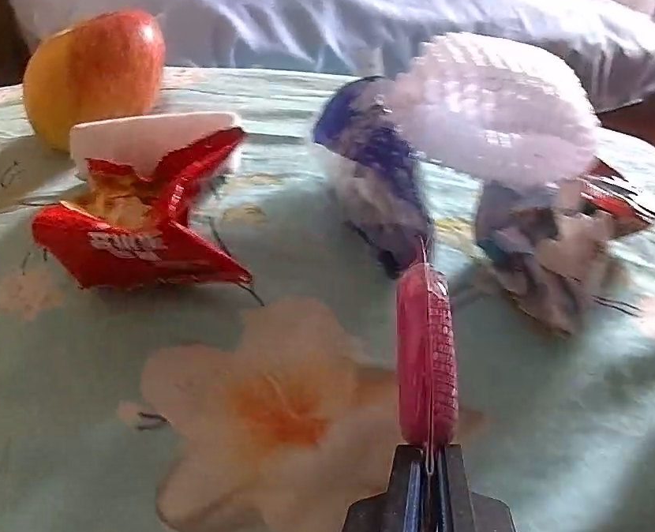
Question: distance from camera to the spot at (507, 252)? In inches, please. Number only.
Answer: 7.5

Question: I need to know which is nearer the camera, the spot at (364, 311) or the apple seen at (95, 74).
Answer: spot at (364, 311)

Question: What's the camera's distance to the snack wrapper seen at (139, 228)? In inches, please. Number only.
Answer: 6.3

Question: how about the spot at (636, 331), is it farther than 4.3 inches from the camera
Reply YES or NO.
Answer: YES.

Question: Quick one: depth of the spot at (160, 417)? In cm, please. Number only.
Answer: 14.7

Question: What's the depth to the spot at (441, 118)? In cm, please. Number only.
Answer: 17.3

